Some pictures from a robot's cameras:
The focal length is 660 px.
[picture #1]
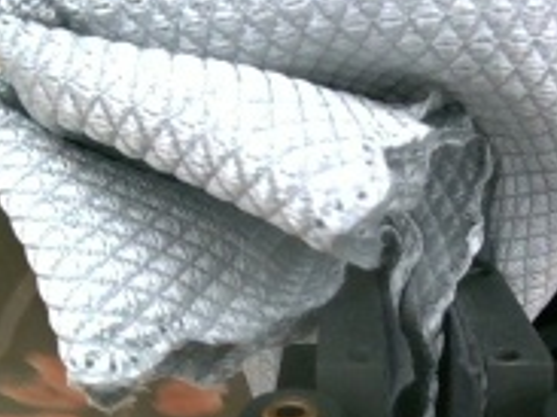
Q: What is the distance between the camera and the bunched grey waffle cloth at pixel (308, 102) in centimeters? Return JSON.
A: {"value_cm": 7.5}
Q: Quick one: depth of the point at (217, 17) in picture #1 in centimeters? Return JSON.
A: {"value_cm": 7.6}
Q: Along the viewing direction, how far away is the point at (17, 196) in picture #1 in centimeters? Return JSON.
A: {"value_cm": 7.9}
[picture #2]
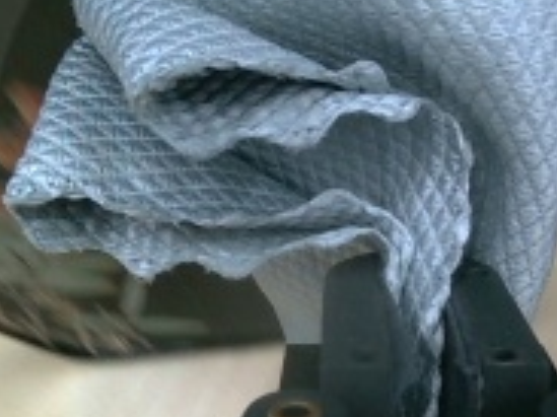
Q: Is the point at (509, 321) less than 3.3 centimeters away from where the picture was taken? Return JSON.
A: {"value": false}
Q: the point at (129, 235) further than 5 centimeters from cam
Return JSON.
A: {"value": true}
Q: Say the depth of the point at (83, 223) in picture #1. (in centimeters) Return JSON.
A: {"value_cm": 8.2}
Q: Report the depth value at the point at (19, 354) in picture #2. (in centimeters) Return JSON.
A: {"value_cm": 20.8}
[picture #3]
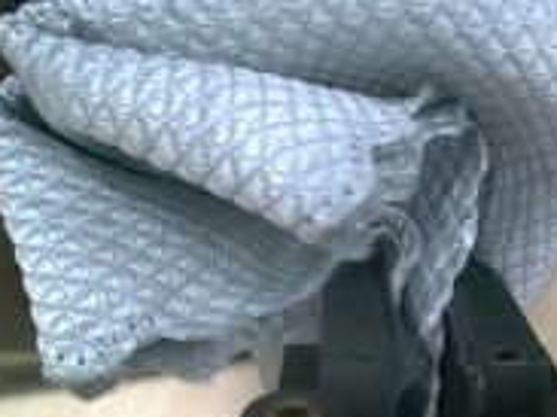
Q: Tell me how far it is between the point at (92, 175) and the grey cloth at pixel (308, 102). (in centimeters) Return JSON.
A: {"value_cm": 2.7}
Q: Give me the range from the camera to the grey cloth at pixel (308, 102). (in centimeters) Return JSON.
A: {"value_cm": 7.1}
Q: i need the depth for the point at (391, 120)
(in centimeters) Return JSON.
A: {"value_cm": 7.4}
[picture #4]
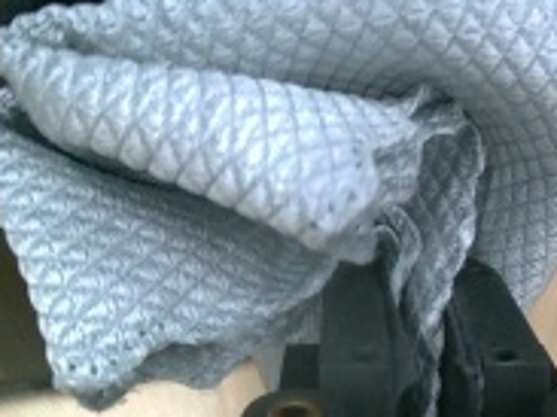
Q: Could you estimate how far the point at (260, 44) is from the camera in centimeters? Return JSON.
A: {"value_cm": 6.9}
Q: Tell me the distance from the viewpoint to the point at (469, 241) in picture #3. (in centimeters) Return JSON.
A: {"value_cm": 8.9}
